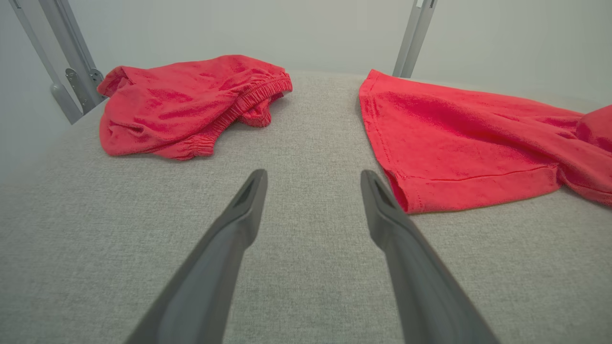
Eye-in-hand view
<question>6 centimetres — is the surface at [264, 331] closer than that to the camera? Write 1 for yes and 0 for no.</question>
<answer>0</answer>
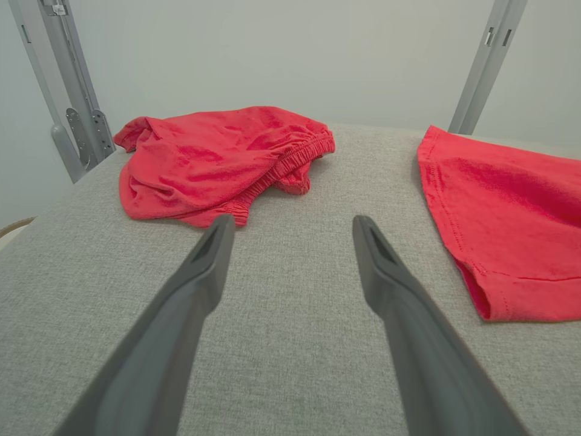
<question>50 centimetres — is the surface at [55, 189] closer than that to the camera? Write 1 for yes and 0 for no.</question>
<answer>0</answer>
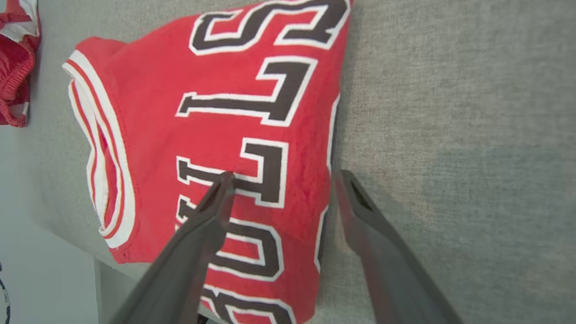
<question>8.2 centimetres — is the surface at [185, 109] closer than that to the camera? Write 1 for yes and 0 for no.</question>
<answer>0</answer>
